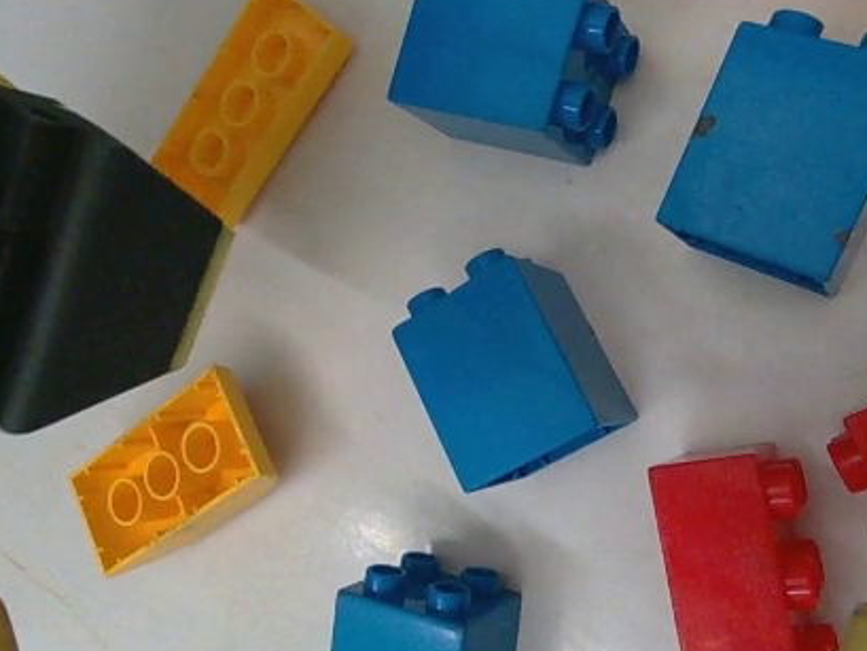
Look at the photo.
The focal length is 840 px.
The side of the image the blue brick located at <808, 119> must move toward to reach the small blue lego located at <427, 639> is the left.
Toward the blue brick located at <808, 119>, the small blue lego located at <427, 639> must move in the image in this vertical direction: up.
